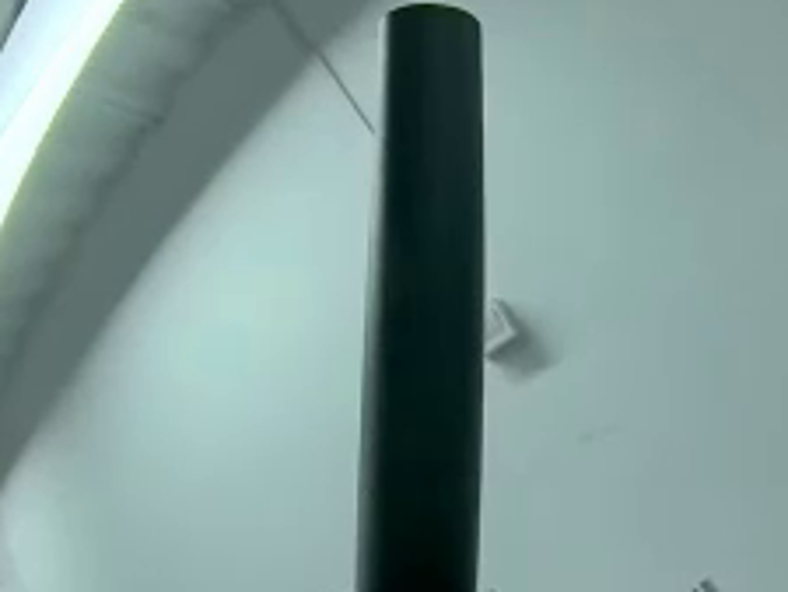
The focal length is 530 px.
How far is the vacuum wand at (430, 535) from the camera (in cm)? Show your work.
Physical size ≈ 2.0 cm
Edge pixels: (359, 531), (475, 539)
Size in pixels = √((475 − 359)² + (539 − 531)²) = 116 px
Distance from the camera = focal length × physical size ÷ size in pixels = 530 × 2.0 ÷ 116 = 9.1 cm
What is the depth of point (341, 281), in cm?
121.0
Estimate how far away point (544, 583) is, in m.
0.949
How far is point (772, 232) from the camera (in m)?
0.778
